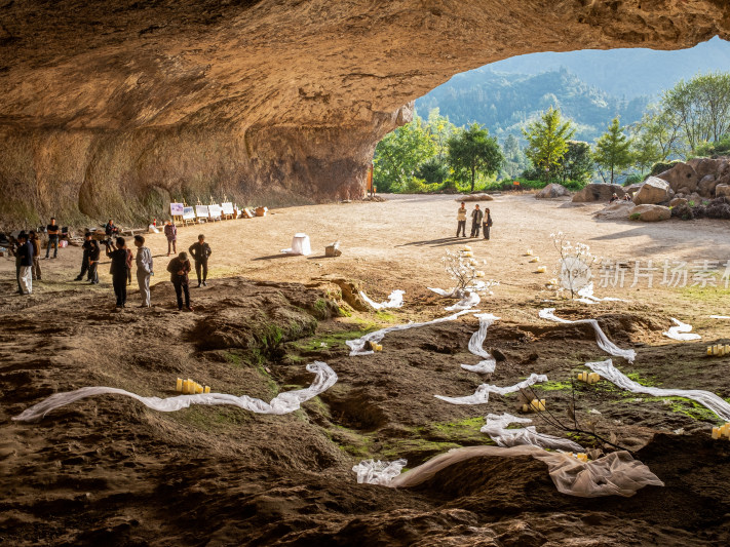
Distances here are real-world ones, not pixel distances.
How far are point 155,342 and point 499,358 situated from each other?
19.7 ft

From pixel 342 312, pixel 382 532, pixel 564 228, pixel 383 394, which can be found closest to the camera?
pixel 382 532

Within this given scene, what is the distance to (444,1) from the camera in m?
15.9

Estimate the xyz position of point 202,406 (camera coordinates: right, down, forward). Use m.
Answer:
(-2.14, 1.76, 7.93)

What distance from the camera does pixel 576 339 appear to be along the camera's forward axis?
1179 centimetres

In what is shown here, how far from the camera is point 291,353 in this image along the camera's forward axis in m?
10.9

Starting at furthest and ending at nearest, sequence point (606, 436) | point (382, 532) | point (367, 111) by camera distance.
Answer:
point (367, 111) → point (606, 436) → point (382, 532)

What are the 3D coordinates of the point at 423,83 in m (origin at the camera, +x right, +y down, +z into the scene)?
(2.95, -9.57, 30.07)

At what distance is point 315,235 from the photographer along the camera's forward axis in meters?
25.7

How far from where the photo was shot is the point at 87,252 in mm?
15667

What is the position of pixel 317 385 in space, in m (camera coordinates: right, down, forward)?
(-0.73, 1.74, 9.29)

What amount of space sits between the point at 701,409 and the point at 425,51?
56.2ft

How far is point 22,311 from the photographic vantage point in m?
12.2

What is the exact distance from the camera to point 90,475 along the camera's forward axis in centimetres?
542

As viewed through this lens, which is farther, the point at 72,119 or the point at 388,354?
the point at 72,119

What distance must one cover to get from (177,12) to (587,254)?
1295cm

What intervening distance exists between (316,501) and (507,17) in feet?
48.7

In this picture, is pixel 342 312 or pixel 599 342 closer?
pixel 599 342

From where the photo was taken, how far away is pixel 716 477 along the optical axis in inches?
208

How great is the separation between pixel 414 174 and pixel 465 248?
49.9 metres

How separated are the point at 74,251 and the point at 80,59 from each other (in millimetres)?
7417

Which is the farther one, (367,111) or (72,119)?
(367,111)

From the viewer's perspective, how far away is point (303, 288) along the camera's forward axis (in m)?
14.1
